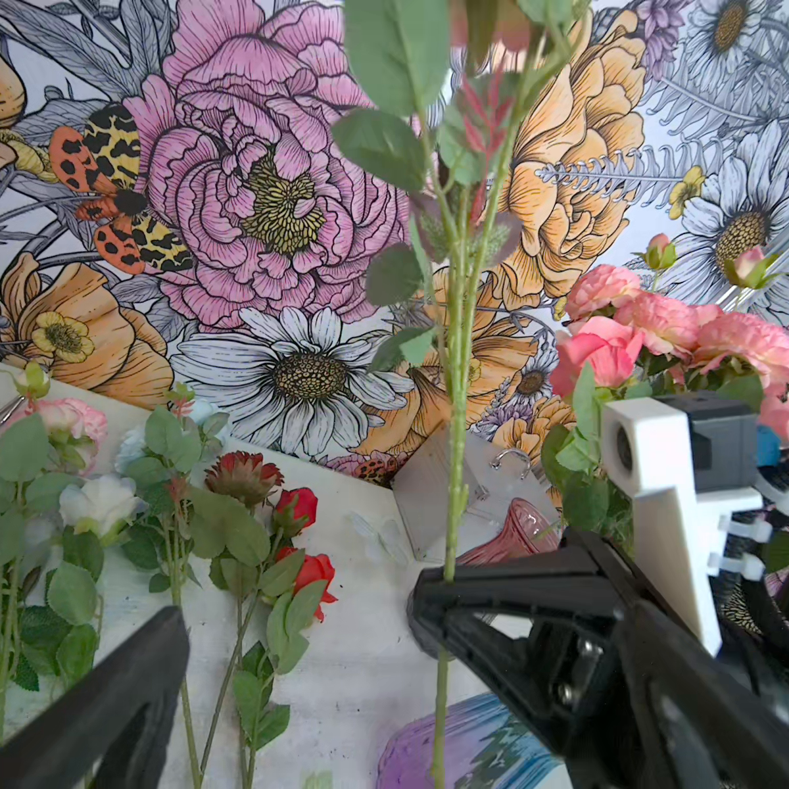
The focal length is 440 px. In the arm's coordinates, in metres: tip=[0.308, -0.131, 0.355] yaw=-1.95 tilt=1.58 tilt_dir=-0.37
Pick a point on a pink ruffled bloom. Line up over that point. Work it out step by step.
Pink ruffled bloom: pixel (605, 346)
Spot straight below the gripper: below the picture
Error right in the picture ≈ 0.158 m
Error up in the picture ≈ 0.279 m
Picture right, in the arm's axes = (cos(yaw), sin(yaw)) = (cos(-1.95), sin(-1.95)) = (-0.370, -0.929)
Picture up, in the arm's axes = (-sin(yaw), cos(yaw)) = (0.929, -0.370)
Move = error right × picture right + error up × picture up = 0.158 × (-0.370, -0.929) + 0.279 × (0.929, -0.370) = (0.201, -0.250) m
New position = tip + move = (0.308, -0.131) + (0.201, -0.250) = (0.509, -0.381) m
Length of the move = √(0.201² + (-0.250)²) = 0.321 m
Lined up before moving (within 0.02 m)? 0.321 ≥ 0.02, so no
